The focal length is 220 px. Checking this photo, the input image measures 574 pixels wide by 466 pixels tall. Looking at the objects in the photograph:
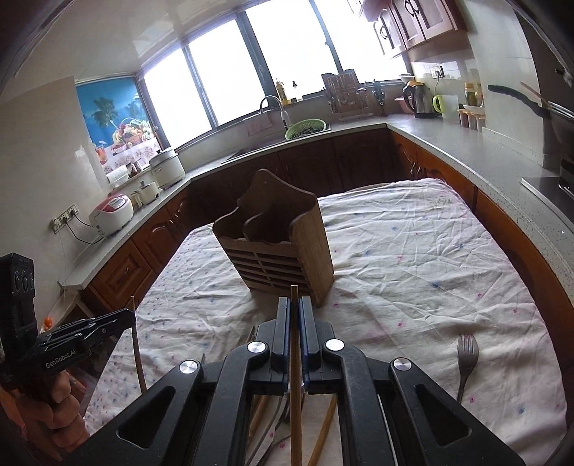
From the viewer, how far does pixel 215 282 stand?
42.8 centimetres

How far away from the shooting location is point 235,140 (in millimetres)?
1813

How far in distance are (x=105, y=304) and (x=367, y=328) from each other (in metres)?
1.130

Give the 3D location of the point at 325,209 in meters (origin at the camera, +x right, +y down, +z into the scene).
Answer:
(0.080, -0.087, 0.519)

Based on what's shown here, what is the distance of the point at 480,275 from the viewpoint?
23.2 centimetres

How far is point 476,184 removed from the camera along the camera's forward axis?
36.1cm

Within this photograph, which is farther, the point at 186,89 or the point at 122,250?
the point at 186,89

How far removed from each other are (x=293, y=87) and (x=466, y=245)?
1819mm

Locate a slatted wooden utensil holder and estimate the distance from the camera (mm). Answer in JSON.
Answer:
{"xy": [276, 247], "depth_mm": 264}

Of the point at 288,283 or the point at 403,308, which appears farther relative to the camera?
the point at 288,283

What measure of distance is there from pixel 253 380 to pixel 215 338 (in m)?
0.288

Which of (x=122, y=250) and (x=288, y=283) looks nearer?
(x=288, y=283)

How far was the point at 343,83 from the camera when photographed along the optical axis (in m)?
1.274

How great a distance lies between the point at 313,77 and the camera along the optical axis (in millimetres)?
1527

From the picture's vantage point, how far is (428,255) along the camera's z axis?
30.6 centimetres

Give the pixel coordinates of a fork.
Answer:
[466,358]

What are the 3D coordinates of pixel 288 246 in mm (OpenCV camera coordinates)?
(-4, 0, 251)

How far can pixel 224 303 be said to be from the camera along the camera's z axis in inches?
14.65

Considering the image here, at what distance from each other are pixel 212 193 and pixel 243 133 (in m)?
0.668
